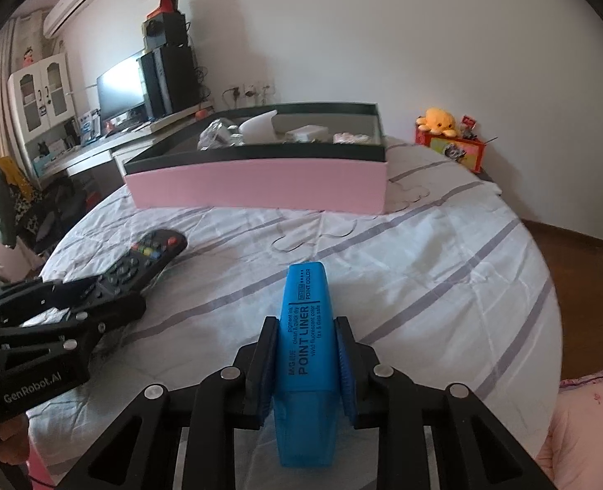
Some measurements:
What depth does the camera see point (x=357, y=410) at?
roughly 61 mm

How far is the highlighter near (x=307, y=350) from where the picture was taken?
roughly 92 mm

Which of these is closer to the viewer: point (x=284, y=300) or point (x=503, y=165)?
point (x=284, y=300)

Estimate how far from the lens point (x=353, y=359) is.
roughly 80 mm

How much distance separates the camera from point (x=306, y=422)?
roughly 70 mm

